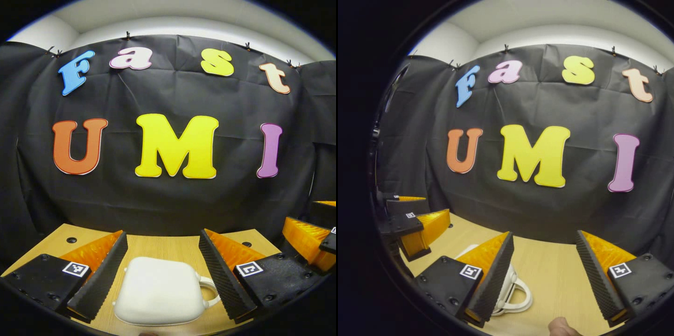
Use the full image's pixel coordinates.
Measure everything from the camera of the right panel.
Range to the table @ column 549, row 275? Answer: 45.6cm
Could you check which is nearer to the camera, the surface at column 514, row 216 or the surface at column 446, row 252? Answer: the surface at column 446, row 252
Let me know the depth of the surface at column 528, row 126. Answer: 74.0cm
